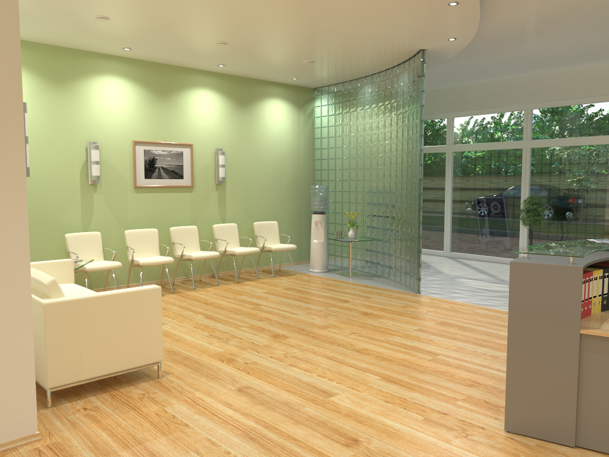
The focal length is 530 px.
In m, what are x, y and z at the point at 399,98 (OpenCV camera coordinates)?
(1.45, -1.99, 8.06)

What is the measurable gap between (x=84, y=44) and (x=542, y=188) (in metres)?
7.90

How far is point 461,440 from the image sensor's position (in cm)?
319

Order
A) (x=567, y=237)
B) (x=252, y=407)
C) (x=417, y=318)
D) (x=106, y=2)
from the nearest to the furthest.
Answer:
(x=252, y=407) → (x=106, y=2) → (x=417, y=318) → (x=567, y=237)

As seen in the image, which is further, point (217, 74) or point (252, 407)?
point (217, 74)

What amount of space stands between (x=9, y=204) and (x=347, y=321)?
3821mm

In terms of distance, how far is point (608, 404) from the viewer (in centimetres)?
300

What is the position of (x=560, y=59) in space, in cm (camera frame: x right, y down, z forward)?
(406, -267, 836)

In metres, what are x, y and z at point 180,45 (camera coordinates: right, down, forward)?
(-1.63, -2.40, 6.92)

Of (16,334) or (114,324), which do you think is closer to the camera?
(16,334)

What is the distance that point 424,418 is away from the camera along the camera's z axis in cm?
350

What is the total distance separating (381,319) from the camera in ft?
19.8

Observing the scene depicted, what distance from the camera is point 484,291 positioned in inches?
299

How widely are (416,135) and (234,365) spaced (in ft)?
14.3

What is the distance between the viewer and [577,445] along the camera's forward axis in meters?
3.10

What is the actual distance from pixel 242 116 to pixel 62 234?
352 centimetres

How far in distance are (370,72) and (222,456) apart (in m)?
6.99

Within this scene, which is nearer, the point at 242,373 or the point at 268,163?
the point at 242,373

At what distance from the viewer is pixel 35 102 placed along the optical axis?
681 centimetres

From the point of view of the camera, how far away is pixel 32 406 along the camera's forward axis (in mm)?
3164

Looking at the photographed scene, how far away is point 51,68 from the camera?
6917mm

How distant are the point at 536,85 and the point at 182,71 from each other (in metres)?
6.18

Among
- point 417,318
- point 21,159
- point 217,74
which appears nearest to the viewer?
point 21,159
